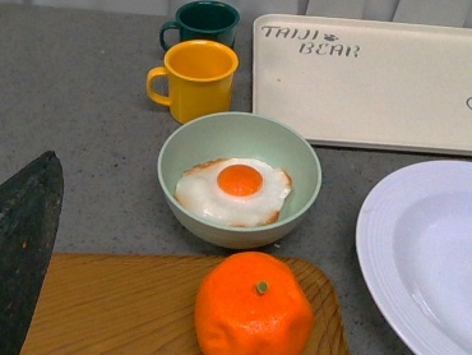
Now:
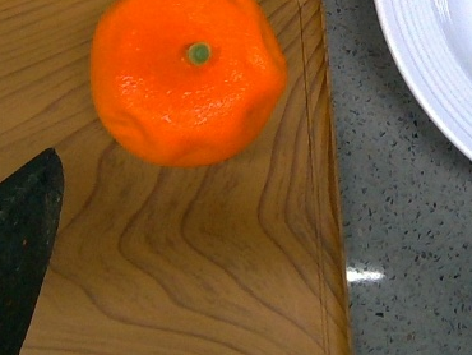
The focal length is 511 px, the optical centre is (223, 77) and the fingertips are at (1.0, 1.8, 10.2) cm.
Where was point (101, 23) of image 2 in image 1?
[203, 279]
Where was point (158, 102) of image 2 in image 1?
[239, 315]
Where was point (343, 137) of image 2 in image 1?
out of view
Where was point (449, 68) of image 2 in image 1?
[431, 331]
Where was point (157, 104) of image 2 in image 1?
[239, 316]
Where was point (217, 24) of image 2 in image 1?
[270, 274]
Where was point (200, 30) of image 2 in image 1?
[262, 276]
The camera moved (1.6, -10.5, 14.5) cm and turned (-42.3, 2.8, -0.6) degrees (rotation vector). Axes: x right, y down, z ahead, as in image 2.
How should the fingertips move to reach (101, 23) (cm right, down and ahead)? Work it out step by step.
In image 1: (203, 279)
Lens distortion: small
Corrected for the turn = (203, 279) rotated by (42.3, -2.8, 0.6) degrees = (177, -117)
Shift in y = -117 − 23 = -140 px
Pixels from centre = -117 − 77 = -194 px
Depth = (focal length × move down − pixels from centre × move ahead) ÷ shift = (511 × (-10.5) − (-194) × 14.5) ÷ (-140) = (-5365.5 − (-2813)) ÷ (-140) = -2552.5 ÷ (-140) = 18.2 cm
Right of the camera = (x − centre x) × depth ÷ focal length = (101 − 223) × 18.2 ÷ 511 = -4.3 cm
Down from the camera = (y − centre y) × depth ÷ focal length = (23 − 77) × 18.2 ÷ 511 = -1.9 cm
Offset = (right, down, depth) − fingertips = (-4.3, -1.9, 18.2) − (1.0, 1.8, 10.2) = (-5.3, -3.7, 8.0) cm
Would closing now pinch that exact spot? no
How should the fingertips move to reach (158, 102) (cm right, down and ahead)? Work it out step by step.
In image 1: (239, 315)
Lens distortion: small
Corrected for the turn = (239, 315) rotated by (42.3, -2.8, 0.6) degrees = (212, -82)
Shift in y = -82 − 102 = -184 px
Pixels from centre = -82 − 77 = -159 px
Depth = (focal length × move down − pixels from centre × move ahead) ÷ shift = (511 × (-10.5) − (-159) × 14.5) ÷ (-184) = (-5365.5 − (-2305.5)) ÷ (-184) = -3060 ÷ (-184) = 16.6 cm
Right of the camera = (x − centre x) × depth ÷ focal length = (158 − 223) × 16.6 ÷ 511 = -2.1 cm
Down from the camera = (y − centre y) × depth ÷ focal length = (102 − 77) × 16.6 ÷ 511 = 0.8 cm
Offset = (right, down, depth) − fingertips = (-2.1, 0.8, 16.6) − (1.0, 1.8, 10.2) = (-3.1, -1.0, 6.4) cm
Would closing now pinch that exact spot? no
